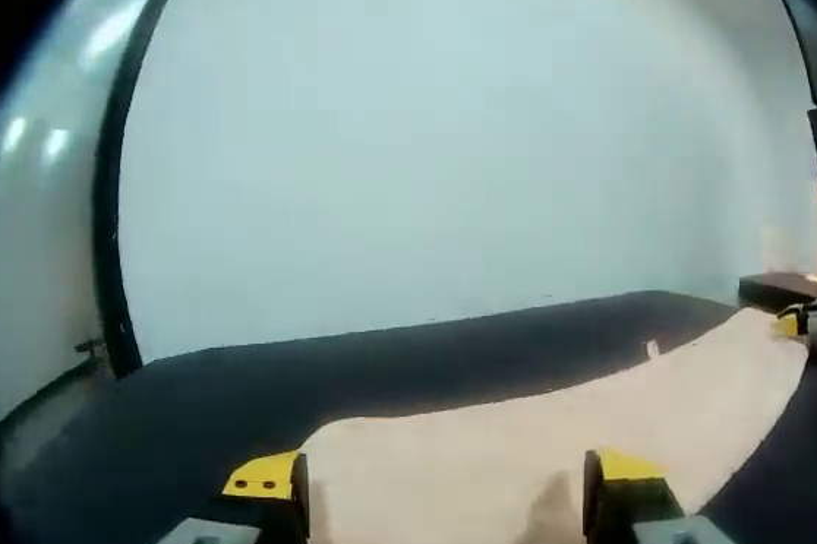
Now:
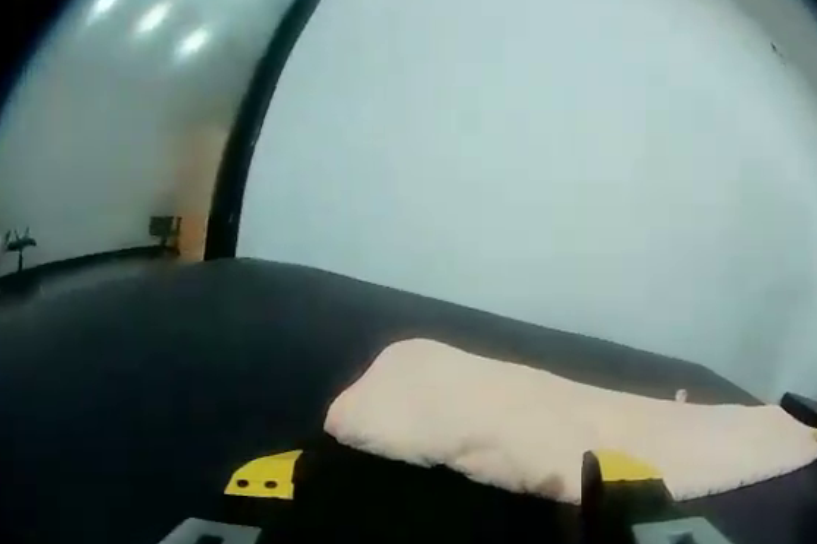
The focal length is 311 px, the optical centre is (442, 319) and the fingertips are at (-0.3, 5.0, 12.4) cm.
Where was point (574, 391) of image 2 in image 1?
[542, 407]
